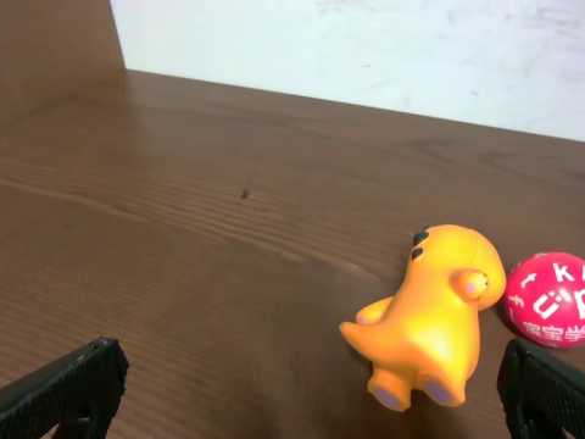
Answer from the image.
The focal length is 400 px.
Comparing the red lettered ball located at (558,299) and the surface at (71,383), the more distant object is the red lettered ball located at (558,299).
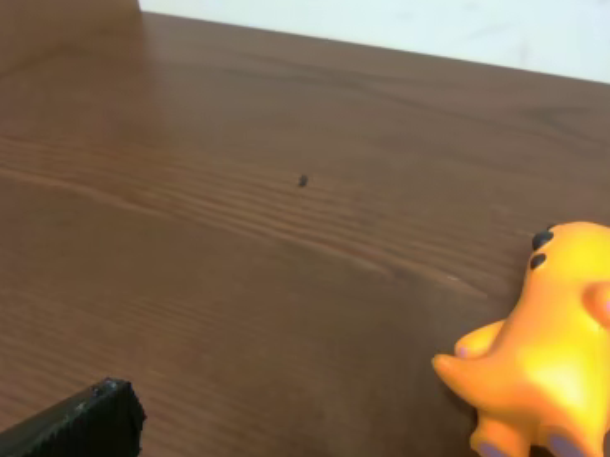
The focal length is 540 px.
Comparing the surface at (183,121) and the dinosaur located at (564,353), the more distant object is the surface at (183,121).
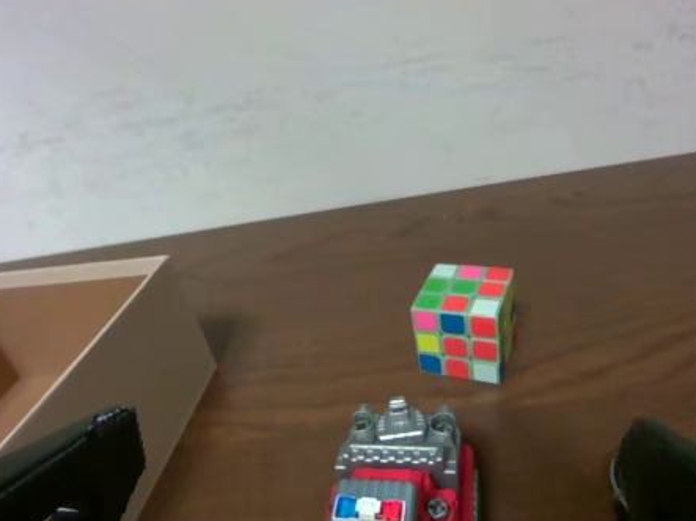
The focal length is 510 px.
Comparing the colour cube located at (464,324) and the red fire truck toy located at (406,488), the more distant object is the colour cube.
